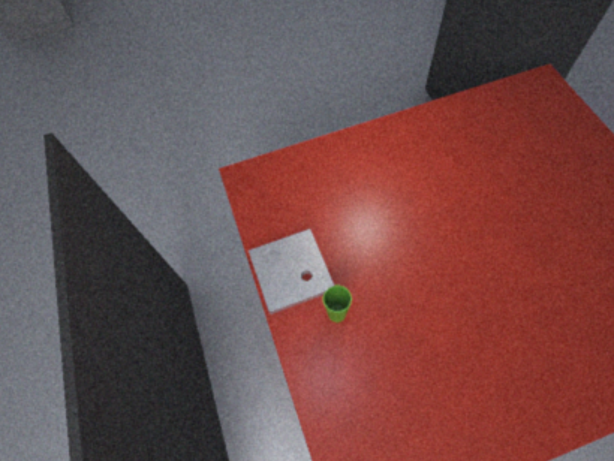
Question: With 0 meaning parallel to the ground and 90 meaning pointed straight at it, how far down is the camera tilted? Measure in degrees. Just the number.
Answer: 61

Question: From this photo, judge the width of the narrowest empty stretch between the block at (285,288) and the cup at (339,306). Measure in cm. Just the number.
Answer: 3.4

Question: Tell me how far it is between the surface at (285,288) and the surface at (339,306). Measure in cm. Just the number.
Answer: 14.7

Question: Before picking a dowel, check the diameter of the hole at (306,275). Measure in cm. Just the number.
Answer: 3.2

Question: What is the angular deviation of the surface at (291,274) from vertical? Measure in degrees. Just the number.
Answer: 90

